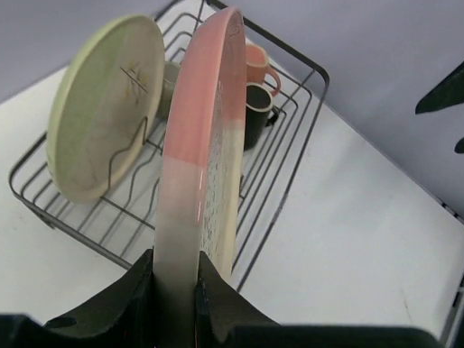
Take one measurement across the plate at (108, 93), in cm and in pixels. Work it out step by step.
True span ≈ 19.5 cm
Opposite edges: (75, 201), (133, 15)
Apparent span = √((133 - 75)² + (201 - 15)²) = 195 px
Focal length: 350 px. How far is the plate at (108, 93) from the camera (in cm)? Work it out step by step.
Depth = focal length · true span / apparent span = 350 · 19.5 / 195 = 35.0 cm
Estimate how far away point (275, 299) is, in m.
0.481
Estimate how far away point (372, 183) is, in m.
0.617
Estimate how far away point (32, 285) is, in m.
0.405
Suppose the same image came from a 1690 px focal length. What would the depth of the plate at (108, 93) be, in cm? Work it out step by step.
Depth = focal length · true span / apparent span = 1690 · 19.5 / 195 = 169.0 cm
